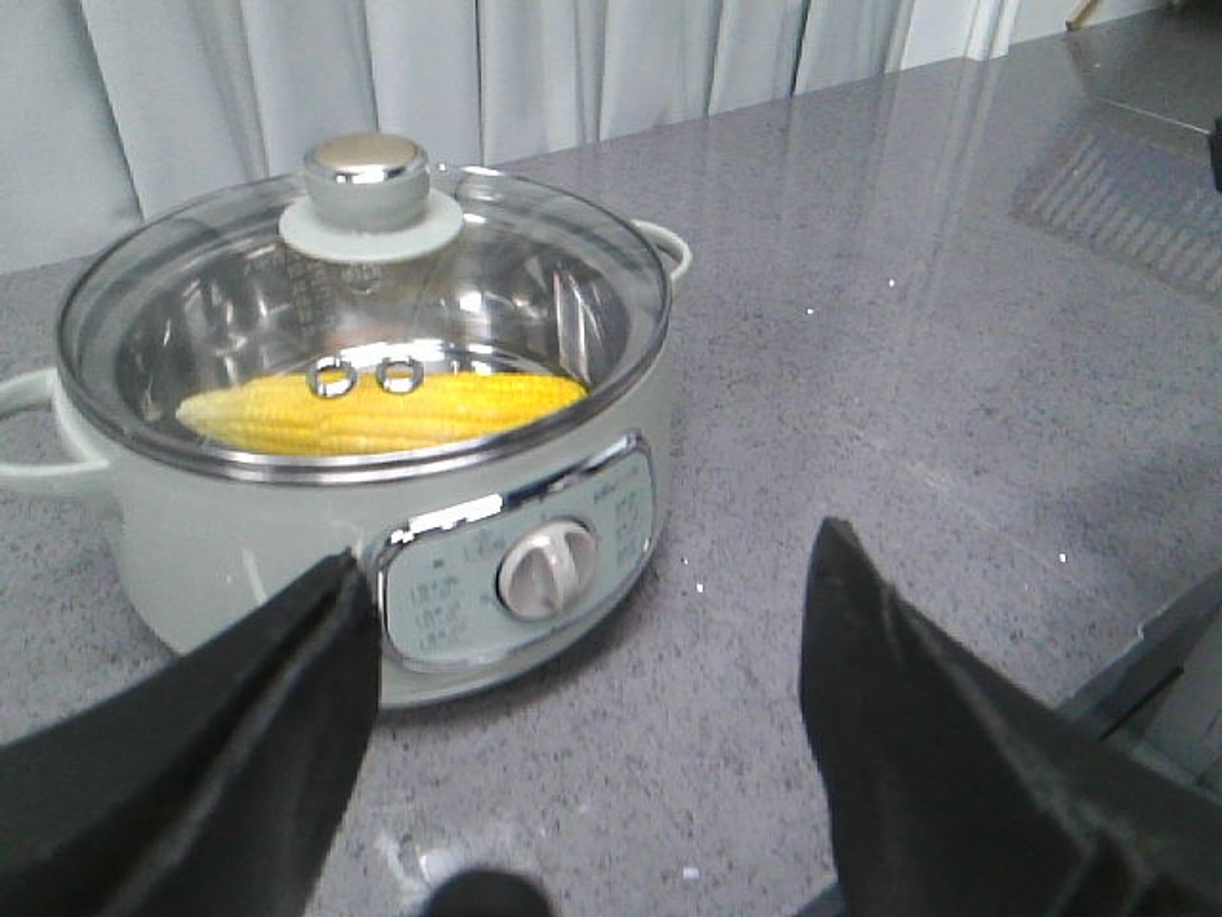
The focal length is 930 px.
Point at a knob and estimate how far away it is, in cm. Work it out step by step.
Pixel: (545, 574)
Edges: (510, 609), (589, 529)
Span in the image = sqrt((589 - 510)**2 + (609 - 529)**2) = 112 px
Real span ~ 3.8 cm
Depth = focal length * real span / span in the image = 930 * 3.8 / 112 = 31.6 cm
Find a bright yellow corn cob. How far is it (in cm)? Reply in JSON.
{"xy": [273, 411], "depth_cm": 39.8}
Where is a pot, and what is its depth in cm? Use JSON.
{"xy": [499, 543], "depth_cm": 31.0}
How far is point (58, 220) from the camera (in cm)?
66.4
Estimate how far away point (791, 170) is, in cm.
84.8
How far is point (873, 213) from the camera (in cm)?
77.8
